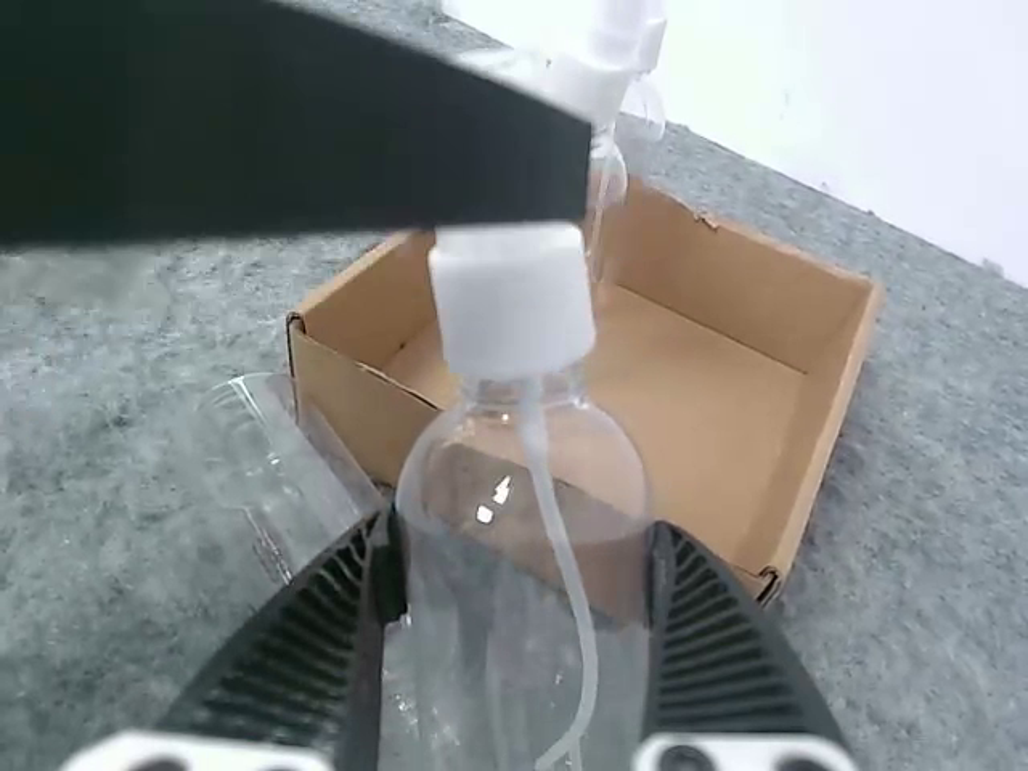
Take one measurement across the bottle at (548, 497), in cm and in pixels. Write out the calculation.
Physical span ≈ 4.3 cm
Opposite edges: (397, 497), (646, 497)
Span in pixels = 646 - 397 = 249 px
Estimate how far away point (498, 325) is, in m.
0.10
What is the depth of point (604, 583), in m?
0.12
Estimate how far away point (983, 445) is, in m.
0.31
